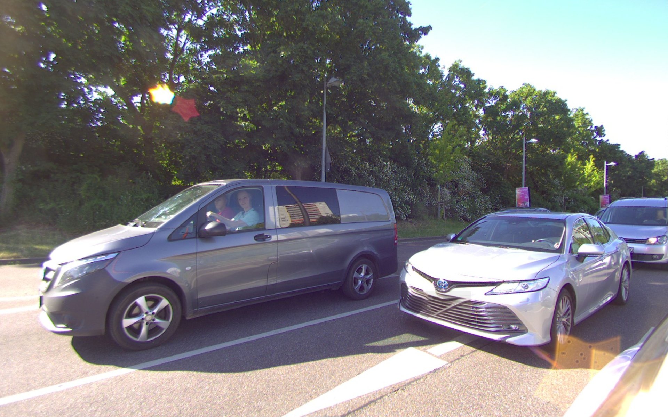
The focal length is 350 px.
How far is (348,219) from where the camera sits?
5469 millimetres

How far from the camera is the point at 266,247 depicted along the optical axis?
4.48 metres

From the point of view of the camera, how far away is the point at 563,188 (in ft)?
120

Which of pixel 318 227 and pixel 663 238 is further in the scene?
pixel 663 238

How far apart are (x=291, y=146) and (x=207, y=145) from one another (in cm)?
438

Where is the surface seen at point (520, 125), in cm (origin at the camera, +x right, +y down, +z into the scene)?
(1563, -623, 2823)

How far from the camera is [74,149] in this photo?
45.6 ft

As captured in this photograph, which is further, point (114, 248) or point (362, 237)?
point (362, 237)

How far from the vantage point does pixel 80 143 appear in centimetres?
1443

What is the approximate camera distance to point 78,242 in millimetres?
3822

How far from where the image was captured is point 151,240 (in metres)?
3.71

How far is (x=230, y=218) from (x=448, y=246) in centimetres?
324

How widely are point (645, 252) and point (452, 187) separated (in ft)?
59.6

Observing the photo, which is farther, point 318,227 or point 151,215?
point 318,227

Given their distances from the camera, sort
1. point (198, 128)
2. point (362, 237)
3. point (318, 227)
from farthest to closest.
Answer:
point (198, 128) → point (362, 237) → point (318, 227)

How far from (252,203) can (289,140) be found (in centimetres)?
958

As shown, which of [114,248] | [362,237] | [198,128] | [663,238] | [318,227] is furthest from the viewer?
[198,128]

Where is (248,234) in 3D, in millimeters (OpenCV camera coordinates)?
(-1015, 367, 4342)

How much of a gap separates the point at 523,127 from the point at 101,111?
29.0 m

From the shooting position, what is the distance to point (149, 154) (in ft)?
56.4

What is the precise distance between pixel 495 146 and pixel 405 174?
1605 cm

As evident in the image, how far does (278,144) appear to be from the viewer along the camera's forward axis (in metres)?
14.1

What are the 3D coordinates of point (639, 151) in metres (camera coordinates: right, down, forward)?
(43.37, -7.16, 48.35)
